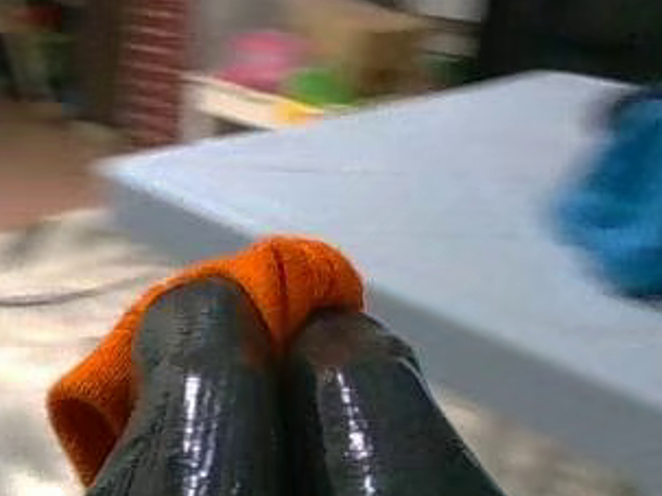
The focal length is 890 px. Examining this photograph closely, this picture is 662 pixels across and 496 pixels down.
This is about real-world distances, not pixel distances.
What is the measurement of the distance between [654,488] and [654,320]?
102 mm

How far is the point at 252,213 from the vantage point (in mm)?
526

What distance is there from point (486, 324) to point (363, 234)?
0.361 ft

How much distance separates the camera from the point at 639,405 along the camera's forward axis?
402 mm

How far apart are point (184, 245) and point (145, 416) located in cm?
47.0

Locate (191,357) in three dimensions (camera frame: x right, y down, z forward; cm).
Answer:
(-1.2, 0.9, 7.4)

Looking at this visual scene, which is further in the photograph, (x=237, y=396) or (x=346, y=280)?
(x=346, y=280)

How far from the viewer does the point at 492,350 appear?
0.43 m

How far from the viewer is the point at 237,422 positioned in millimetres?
68

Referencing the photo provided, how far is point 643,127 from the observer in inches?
20.46

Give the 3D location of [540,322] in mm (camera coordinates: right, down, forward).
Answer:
(101, 37, 455)

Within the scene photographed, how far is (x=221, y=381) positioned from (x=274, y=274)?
2.2 centimetres

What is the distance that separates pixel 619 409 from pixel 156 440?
37.1 cm

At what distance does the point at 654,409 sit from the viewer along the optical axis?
39.9 cm

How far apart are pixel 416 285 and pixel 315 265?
37.9 cm

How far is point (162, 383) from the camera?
72 mm

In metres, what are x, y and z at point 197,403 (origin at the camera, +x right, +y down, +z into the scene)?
(-0.010, 0.012, 0.068)

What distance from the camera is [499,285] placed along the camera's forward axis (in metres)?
0.49

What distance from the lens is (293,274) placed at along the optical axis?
0.306ft
